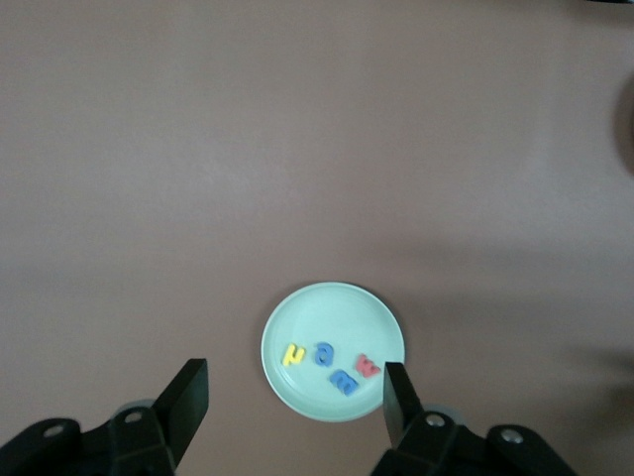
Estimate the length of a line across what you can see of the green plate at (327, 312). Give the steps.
Real span: about 20.2 cm
Edges: (298, 411), (362, 288)
Span in pixels = sqrt((362 - 298)^2 + (411 - 288)^2) = 139 px
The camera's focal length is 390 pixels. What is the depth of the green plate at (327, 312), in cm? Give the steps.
Distance = focal length * real span / span in pixels = 390 * 20.2 / 139 = 56.7 cm
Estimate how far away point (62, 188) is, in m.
0.552
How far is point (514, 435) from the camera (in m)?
0.100
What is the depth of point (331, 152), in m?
0.539
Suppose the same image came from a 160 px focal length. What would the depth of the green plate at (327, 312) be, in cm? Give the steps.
Distance = focal length * real span / span in pixels = 160 * 20.2 / 139 = 23.3 cm
